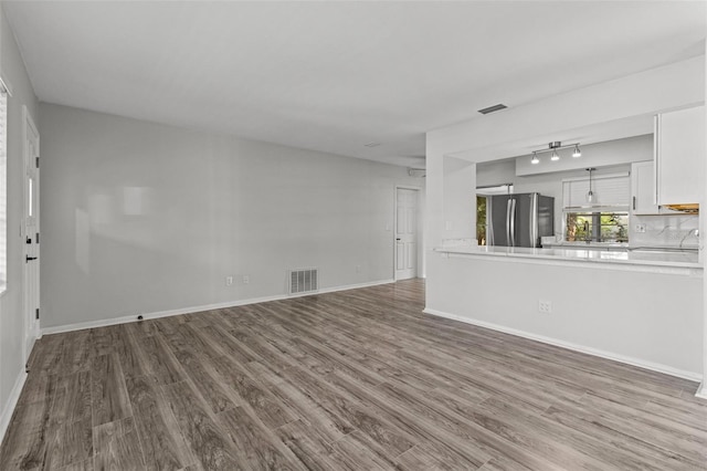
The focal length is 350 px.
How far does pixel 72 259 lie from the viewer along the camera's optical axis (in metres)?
4.02

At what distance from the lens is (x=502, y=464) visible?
5.74 ft

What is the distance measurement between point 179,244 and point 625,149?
638 cm

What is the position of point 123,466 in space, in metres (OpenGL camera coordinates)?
(-1.15, -1.15, -1.74)

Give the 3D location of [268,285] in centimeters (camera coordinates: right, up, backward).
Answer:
(-137, -81, -566)

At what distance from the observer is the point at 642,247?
4.93m

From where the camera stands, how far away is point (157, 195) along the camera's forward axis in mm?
4594

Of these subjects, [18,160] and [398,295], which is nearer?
[18,160]

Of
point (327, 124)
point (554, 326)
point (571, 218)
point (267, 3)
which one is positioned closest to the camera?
point (267, 3)

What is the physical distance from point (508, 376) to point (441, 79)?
2593 millimetres

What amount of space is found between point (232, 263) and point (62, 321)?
2.04 m

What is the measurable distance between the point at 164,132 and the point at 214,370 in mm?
3347

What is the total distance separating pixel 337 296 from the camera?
5.98 m

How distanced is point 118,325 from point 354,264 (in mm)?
3875

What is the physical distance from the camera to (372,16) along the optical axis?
2.23m

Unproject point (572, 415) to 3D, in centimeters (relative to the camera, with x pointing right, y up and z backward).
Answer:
(139, -114, -222)

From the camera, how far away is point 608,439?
1.97 m

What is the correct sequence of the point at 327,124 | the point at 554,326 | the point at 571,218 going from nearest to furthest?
the point at 554,326 → the point at 327,124 → the point at 571,218

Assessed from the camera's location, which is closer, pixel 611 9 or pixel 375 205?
pixel 611 9

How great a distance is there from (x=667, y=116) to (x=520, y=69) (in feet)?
4.15

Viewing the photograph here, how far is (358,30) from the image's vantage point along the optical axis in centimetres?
240

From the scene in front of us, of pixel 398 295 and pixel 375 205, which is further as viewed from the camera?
pixel 375 205

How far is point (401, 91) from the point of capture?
11.3ft
